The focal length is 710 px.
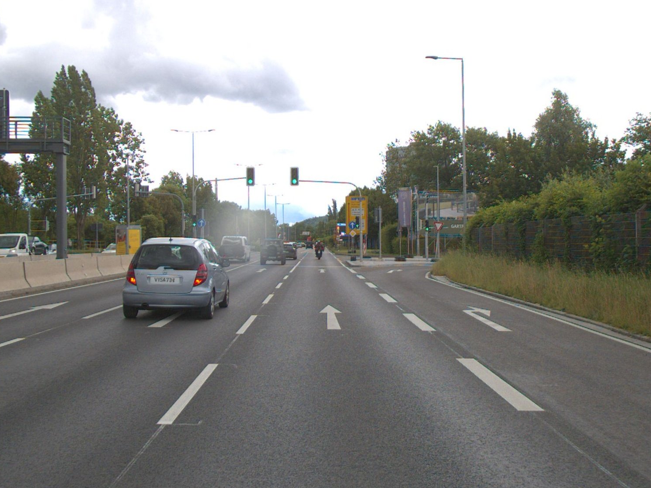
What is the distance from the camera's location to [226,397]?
704 cm

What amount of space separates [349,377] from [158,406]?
2.33 metres

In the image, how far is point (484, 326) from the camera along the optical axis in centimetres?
1336

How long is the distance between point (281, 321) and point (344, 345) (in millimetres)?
3791

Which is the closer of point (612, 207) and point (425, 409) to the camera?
point (425, 409)

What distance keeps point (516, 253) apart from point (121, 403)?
24.5m

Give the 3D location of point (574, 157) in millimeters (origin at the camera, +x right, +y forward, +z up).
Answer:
(25787, 72605, 8555)

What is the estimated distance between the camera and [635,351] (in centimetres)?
1036

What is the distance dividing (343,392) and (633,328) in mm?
8135

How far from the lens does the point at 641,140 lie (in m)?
75.6

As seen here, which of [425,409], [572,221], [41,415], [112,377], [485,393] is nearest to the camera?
[41,415]

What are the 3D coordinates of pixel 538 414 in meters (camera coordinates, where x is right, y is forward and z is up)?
(1.94, 6.41, -1.48)

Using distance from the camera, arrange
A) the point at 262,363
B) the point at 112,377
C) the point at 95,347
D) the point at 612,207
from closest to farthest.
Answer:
the point at 112,377
the point at 262,363
the point at 95,347
the point at 612,207

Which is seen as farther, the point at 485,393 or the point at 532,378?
the point at 532,378

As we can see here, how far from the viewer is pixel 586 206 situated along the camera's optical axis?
22.9 metres

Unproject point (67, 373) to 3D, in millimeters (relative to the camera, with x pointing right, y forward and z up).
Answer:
(-3032, 8373, -1448)

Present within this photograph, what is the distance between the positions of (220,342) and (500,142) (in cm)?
7033

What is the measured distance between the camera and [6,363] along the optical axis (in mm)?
8842

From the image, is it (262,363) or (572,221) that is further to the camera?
(572,221)

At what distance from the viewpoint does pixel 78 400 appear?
6.87m

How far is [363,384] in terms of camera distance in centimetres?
777

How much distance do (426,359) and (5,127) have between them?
93.2 ft

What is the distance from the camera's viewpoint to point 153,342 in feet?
36.2
